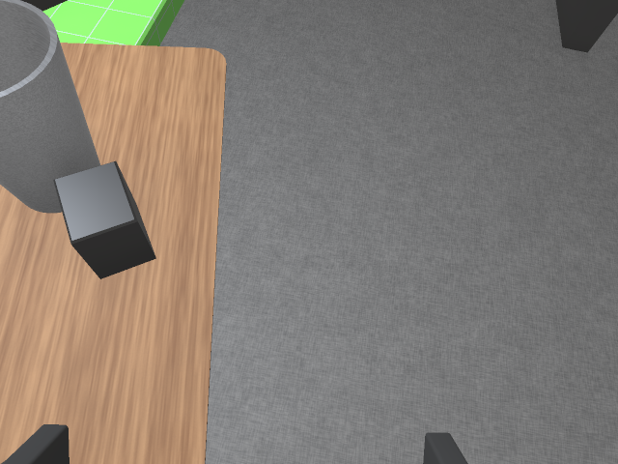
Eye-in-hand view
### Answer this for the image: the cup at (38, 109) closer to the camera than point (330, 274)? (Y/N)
Y

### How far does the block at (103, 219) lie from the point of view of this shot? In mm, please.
222 mm

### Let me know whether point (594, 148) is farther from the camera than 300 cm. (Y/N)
N

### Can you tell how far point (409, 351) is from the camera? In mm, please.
1131 mm

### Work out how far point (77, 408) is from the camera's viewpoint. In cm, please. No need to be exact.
22 cm

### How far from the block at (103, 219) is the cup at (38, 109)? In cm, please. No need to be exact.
6 cm

